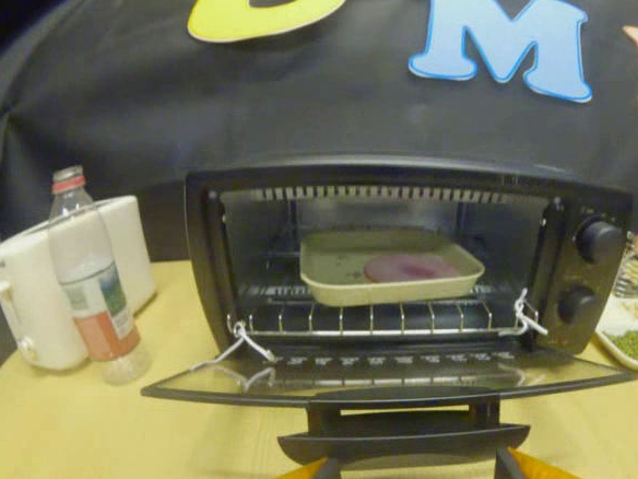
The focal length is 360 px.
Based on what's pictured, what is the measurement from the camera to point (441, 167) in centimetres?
21.3

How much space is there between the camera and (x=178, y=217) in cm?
63.4

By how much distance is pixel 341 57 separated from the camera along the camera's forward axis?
53.1cm

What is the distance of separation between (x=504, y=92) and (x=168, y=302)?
65.5 cm

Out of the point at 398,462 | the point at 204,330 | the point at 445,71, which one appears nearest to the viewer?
the point at 398,462

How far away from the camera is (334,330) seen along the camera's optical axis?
29.0cm

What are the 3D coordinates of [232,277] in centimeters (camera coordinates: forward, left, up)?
(28.0, 7.2, -3.2)

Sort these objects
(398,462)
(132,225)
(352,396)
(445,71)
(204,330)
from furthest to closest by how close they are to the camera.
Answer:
(445,71)
(132,225)
(204,330)
(352,396)
(398,462)

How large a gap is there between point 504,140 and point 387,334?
17.70 inches

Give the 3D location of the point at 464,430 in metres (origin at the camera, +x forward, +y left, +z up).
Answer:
(0.117, -0.058, -0.090)

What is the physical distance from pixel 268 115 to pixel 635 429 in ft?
2.223

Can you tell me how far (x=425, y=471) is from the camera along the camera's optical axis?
17.1 cm

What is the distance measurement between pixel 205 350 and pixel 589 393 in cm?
39.2

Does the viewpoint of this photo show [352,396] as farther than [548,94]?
No

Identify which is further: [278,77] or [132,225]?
[278,77]

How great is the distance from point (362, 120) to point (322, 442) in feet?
1.774

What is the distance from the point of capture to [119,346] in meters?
0.306

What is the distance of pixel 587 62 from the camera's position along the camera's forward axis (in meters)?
0.446

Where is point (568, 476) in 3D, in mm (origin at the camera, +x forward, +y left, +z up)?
(72, -85, -94)

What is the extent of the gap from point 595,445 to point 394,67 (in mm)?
633

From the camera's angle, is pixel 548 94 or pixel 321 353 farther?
pixel 548 94

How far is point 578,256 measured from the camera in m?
0.215

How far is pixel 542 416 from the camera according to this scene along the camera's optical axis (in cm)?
19.6
